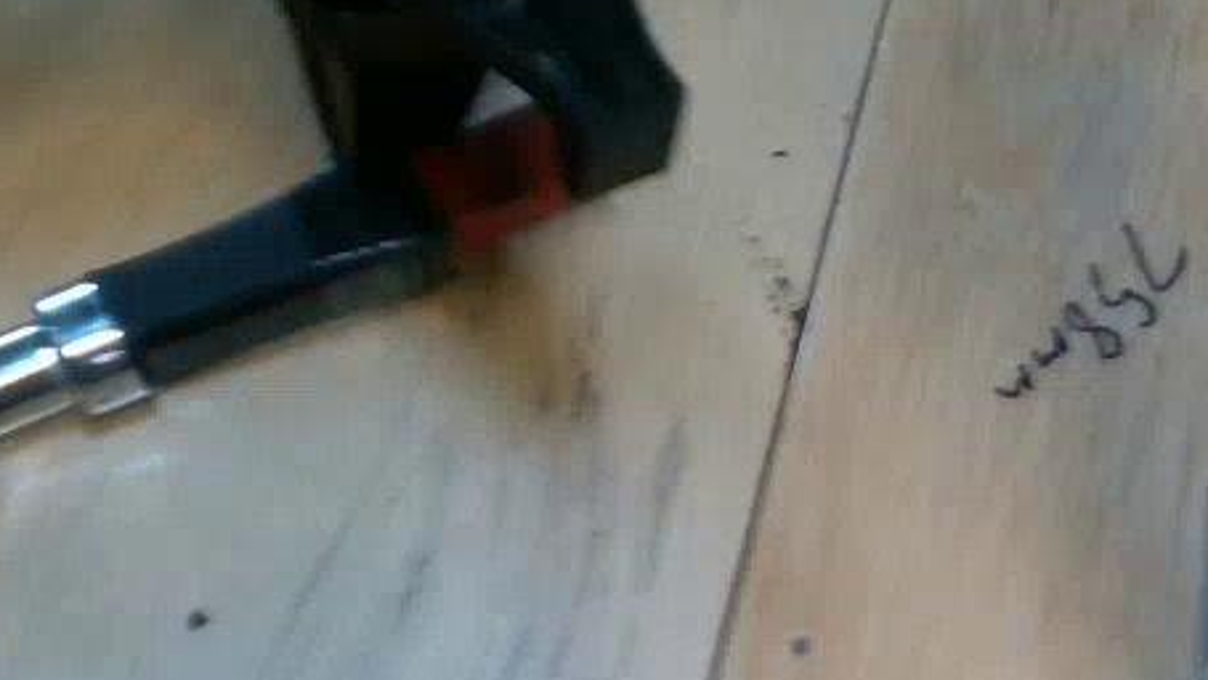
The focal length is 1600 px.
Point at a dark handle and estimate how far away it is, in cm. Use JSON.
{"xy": [351, 245], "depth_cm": 33.5}
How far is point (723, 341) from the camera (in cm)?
36.6
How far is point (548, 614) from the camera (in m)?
0.328
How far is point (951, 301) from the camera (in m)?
0.382
